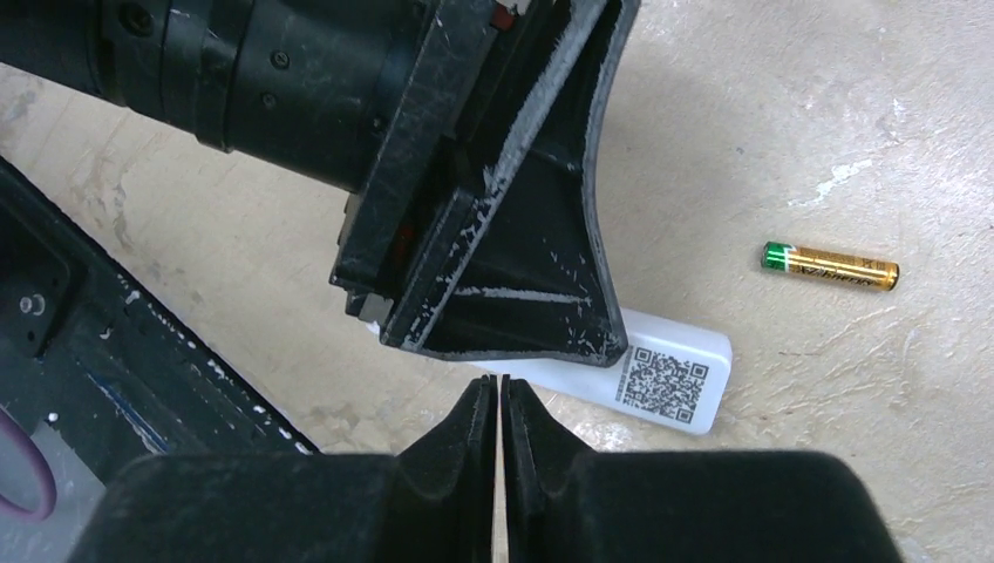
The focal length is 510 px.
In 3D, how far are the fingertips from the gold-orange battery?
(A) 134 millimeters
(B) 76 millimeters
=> (A) 134 millimeters
